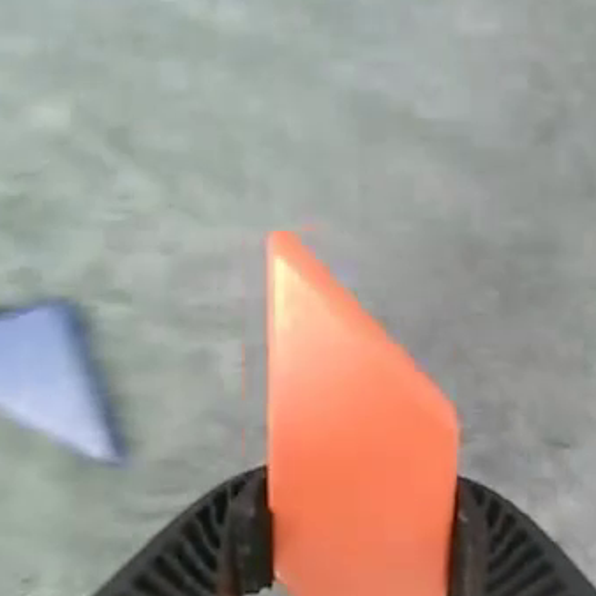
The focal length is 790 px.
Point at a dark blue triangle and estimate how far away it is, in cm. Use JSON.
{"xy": [20, 369], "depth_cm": 21.0}
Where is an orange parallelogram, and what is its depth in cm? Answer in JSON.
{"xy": [358, 468], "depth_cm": 12.3}
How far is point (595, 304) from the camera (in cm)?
24.9
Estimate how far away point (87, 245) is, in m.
0.220
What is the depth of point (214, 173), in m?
0.225
